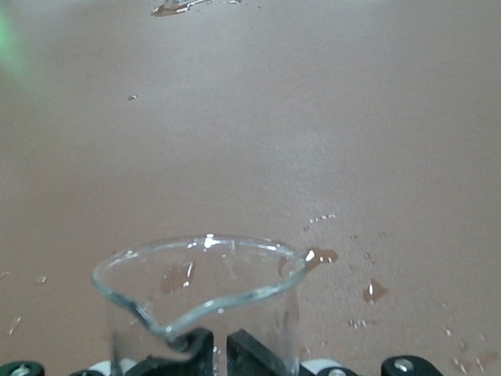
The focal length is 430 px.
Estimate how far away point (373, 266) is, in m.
0.180
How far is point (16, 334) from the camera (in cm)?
19.4
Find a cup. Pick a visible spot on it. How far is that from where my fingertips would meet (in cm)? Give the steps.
Where the fingertips would meet: at (223, 335), depth ~ 16.4 cm
Cup: at (202, 307), depth ~ 16.6 cm
Ahead = object depth - fingertip depth = 16.6 - 16.4 = 0.2 cm
Right of the fingertips ~ -0.8 cm
Down from the fingertips ~ -1.0 cm
Total distance = sqrt(ahead**2 + right**2 + down**2) = sqrt(0.2**2 + (-0.8)**2 + (-1.0)**2) = 1.3 cm
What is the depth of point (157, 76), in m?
0.399
